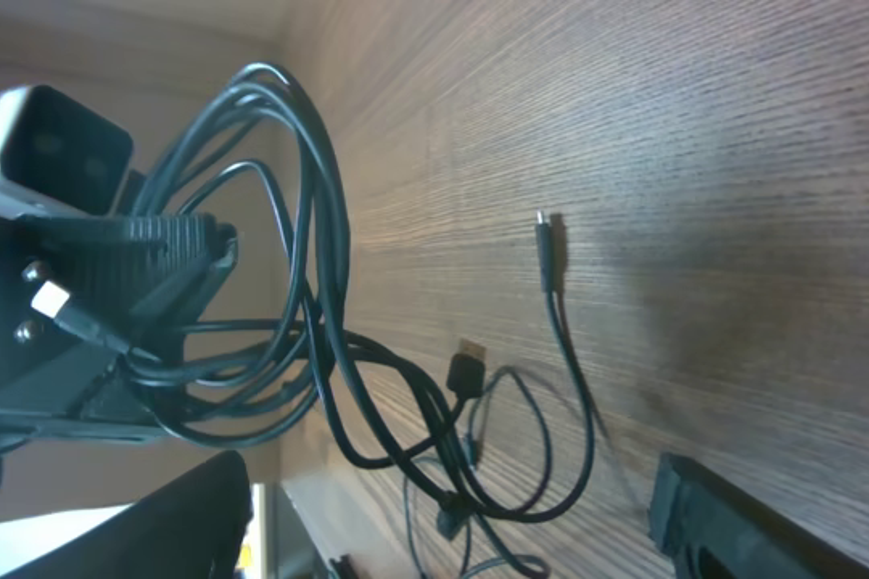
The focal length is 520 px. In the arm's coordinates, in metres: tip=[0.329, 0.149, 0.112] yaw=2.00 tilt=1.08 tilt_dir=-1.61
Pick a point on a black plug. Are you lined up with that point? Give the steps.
Black plug: at (465, 380)
Spot straight below the gripper: (811, 400)
Error right in the picture: about -0.200 m
Error up in the picture: about -0.027 m (as if seen from straight overhead; perspective puts the point's pixel above the landing spot)
Picture right, in the arm's axes = (cos(yaw), sin(yaw)) = (cos(2.00), sin(2.00)) = (-0.416, 0.909)
Picture up, in the arm's axes = (-sin(yaw), cos(yaw)) = (-0.909, -0.416)
Move = error right * picture right + error up * picture up = -0.200 * (-0.416, 0.909) + (-0.027) * (-0.909, -0.416) = (0.108, -0.171) m
Goal = tip + move = (0.329, 0.149) + (0.108, -0.171) = (0.437, -0.022) m
Length of the move = sqrt(0.108^2 + (-0.171)^2) = 0.202 m
Lined up (within 0.02 m)? 0.202 >= 0.02, so no
